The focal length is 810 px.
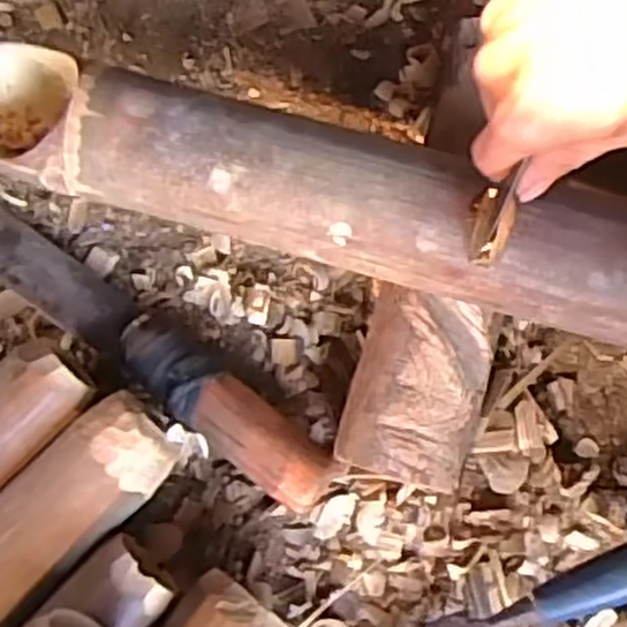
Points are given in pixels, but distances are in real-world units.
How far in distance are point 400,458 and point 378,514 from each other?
0.054 metres

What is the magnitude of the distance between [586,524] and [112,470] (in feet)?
0.862

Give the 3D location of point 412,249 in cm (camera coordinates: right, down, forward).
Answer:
(4.7, -3.1, 38.8)

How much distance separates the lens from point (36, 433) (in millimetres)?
429

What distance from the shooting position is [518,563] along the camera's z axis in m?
0.460

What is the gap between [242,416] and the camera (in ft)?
1.459

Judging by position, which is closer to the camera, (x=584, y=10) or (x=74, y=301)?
(x=584, y=10)

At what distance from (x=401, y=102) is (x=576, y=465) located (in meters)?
0.244

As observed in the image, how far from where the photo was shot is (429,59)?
50.7 cm

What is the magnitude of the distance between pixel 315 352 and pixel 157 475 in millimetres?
116

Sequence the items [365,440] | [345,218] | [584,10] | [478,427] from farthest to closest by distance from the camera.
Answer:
[478,427], [365,440], [345,218], [584,10]

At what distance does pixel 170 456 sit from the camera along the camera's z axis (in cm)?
43.0

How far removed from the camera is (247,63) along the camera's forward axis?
52.0 cm

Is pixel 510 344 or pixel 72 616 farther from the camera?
pixel 510 344

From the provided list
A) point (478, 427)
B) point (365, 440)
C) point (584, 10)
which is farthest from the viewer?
point (478, 427)

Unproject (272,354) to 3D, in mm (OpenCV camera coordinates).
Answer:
(-24, 24, 488)

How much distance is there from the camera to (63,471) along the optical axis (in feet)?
1.341

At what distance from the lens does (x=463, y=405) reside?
44.0cm

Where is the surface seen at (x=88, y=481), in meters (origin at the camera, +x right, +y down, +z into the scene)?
(-0.110, 0.082, 0.410)

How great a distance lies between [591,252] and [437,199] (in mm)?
76

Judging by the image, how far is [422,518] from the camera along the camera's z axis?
1.515ft

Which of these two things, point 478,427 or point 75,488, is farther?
point 478,427

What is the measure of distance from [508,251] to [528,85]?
10.6 centimetres
